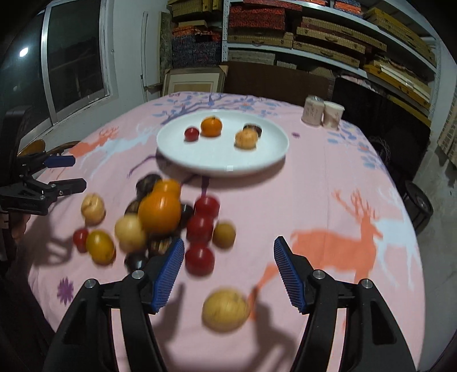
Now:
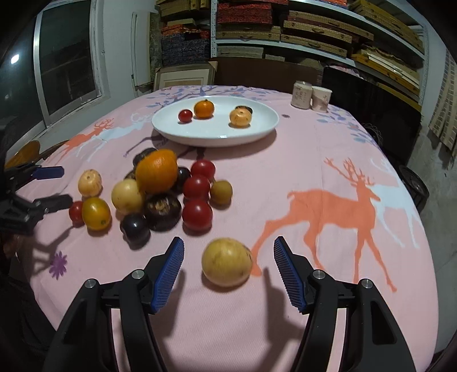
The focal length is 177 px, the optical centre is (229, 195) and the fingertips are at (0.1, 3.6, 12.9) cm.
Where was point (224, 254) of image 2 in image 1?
[223, 309]
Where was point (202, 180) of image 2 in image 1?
[205, 221]
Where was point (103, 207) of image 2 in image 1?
[107, 241]
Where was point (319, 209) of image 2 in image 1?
[320, 251]
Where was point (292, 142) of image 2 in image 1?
[300, 169]
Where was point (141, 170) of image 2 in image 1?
[144, 210]
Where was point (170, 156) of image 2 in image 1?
[174, 197]
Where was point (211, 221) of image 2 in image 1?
[213, 265]
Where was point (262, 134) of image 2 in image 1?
[269, 163]
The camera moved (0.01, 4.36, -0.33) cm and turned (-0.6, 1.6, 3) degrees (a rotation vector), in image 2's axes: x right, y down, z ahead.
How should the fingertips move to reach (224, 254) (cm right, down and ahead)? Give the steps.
Same point in image 1: (223, 309)
Lens distortion: too large to triangulate
Depth ≈ 11.7 cm
Right of the camera ≈ -0.3 cm
Down from the camera ≈ 4.1 cm
Offset = (right, down, depth) - fingertips = (-0.3, 4.1, 11.7) - (0.1, 3.6, 12.9) = (-0.4, 0.5, -1.2) cm
Would closing now pinch that exact spot? yes
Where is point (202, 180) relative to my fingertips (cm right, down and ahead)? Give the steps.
Same point in image 1: (205, 221)
Lens distortion: small
With the camera's turn undone = (205, 221) rotated by (0.6, -1.6, -3) degrees = (201, 221)
Shift in y = 221 - 180 = 41 px
Pixels from centre = 221 - 195 = 26 px
Depth = (focal length × move down - pixels from centre × move ahead) / shift = (177 × 4.36 - 26 × (-0.33)) / 41 = (771.72 - (-8.58)) / 41 = 780.3 / 41 = 19.0 cm
Right of the camera = (x - centre x) × depth / focal length = (202 - 229) × 19.0 / 177 = -2.9 cm
Down from the camera = (y - centre y) × depth / focal length = (180 - 195) × 19.0 / 177 = -1.6 cm
Offset = (right, down, depth) - fingertips = (-2.9, -1.6, 19.0) - (0.1, 3.6, 12.9) = (-3.0, -5.2, 6.1) cm
Would closing now pinch that exact spot? no
